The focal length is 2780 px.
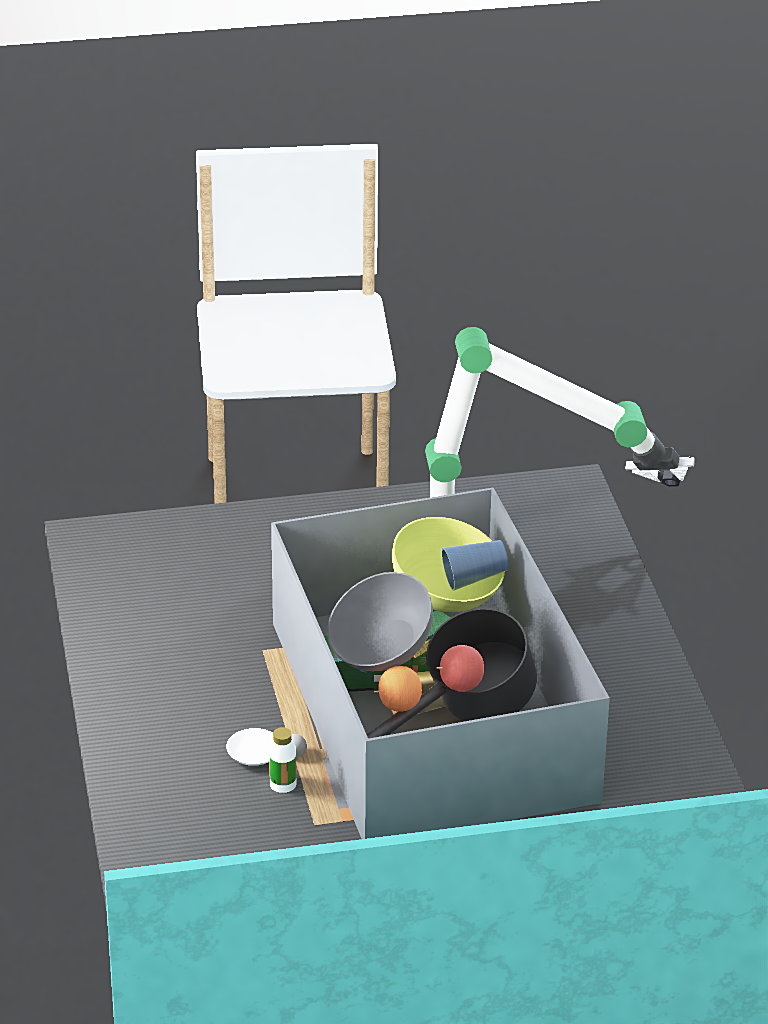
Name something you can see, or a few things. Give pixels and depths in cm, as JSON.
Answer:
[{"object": "bowl", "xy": [428, 566], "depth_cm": 482.0}]

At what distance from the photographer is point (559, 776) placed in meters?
4.464

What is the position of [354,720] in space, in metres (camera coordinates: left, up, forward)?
(0.046, -0.327, 4.363)

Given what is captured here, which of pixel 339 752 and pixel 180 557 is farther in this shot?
pixel 180 557

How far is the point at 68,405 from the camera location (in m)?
7.077

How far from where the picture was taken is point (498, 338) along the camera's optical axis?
7.359m

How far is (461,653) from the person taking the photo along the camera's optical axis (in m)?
4.502

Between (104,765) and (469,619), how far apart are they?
650mm

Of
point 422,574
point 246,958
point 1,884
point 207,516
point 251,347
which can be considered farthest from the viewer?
point 251,347

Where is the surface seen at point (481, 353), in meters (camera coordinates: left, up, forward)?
(-0.169, 0.275, 4.831)

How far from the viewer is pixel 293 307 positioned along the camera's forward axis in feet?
21.636

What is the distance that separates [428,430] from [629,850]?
2.873 metres

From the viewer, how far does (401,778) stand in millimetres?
4371

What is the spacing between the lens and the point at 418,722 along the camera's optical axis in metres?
4.681

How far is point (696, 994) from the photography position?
444.5cm

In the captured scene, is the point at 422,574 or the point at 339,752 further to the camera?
the point at 422,574

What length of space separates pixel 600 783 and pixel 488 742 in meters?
0.234

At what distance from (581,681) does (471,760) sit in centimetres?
24.9
